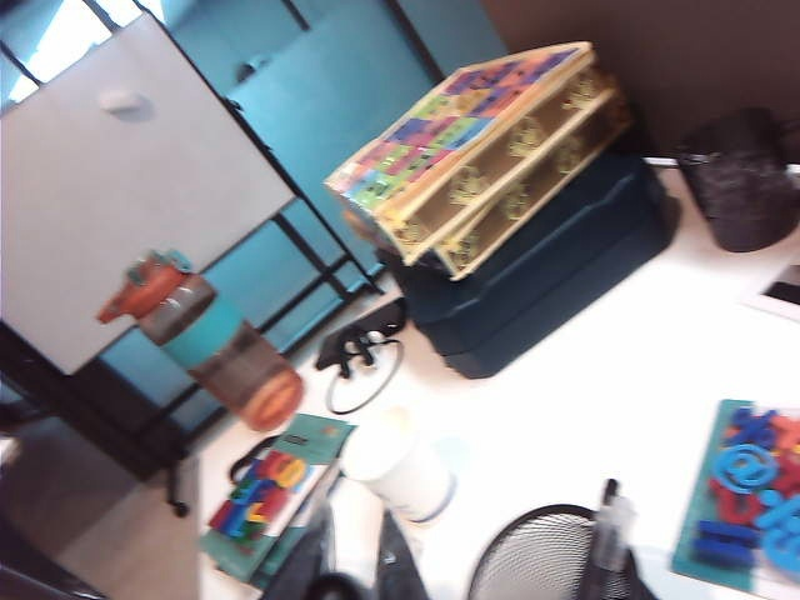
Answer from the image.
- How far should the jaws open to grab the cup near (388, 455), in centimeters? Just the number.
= 5.4
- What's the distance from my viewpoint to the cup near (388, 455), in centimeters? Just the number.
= 44.4
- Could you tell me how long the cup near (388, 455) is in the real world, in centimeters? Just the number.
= 9.7
